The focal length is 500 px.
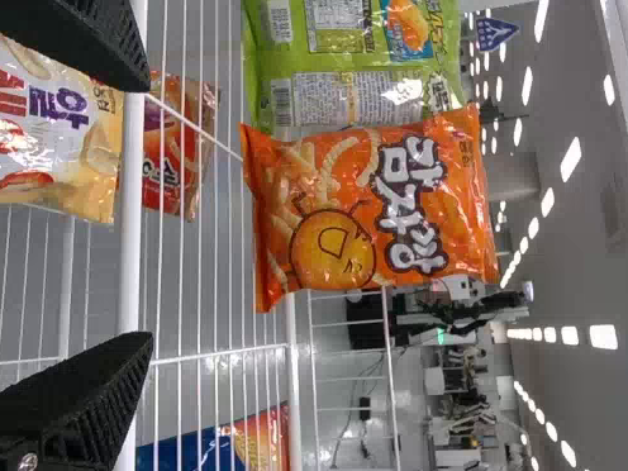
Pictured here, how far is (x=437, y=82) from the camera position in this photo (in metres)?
0.496

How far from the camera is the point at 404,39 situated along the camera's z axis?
479 millimetres

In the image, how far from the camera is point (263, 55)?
46.6cm

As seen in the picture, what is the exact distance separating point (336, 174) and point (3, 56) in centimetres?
31.2

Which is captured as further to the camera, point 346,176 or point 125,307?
point 346,176

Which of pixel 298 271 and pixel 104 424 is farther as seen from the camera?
pixel 298 271

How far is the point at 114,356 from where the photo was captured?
0.144m

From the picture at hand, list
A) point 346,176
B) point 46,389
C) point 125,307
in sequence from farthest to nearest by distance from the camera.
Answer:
point 346,176, point 125,307, point 46,389

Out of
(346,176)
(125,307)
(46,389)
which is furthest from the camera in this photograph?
(346,176)

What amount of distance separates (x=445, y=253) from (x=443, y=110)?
159 mm

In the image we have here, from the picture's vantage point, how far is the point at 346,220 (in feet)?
1.433

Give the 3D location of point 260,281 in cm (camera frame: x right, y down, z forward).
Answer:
(-4.7, 4.1, 45.4)

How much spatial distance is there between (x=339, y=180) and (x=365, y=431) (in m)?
4.463

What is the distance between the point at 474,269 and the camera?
460mm

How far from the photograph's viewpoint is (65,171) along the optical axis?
1.559ft

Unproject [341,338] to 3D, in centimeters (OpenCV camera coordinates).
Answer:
(22.8, 84.0, 411.8)

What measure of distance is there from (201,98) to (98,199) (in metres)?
0.163

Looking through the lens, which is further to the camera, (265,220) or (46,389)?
(265,220)

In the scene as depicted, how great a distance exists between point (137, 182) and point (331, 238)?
0.623 ft

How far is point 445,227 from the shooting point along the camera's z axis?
447 mm

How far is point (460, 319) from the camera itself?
13.897 ft

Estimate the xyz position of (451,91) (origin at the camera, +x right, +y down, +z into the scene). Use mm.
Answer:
(145, -152, 511)

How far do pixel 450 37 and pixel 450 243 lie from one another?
0.737 feet
